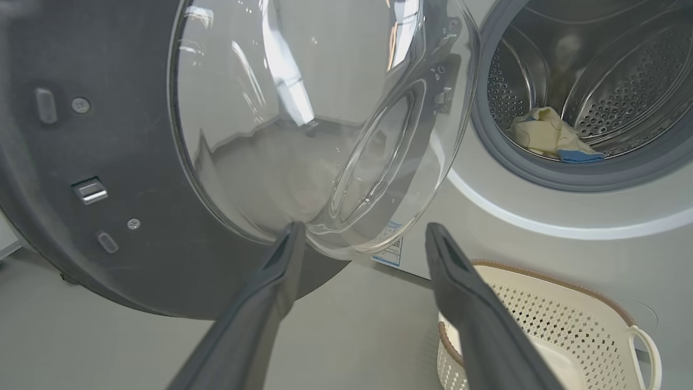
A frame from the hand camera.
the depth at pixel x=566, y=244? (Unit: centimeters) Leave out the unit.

49.2

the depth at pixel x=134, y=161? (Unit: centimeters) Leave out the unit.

18.3

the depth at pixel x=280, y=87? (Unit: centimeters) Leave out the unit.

20.0

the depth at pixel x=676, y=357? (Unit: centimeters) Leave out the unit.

53.0

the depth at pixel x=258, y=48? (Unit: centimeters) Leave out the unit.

18.8

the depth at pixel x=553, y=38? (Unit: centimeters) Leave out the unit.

65.2

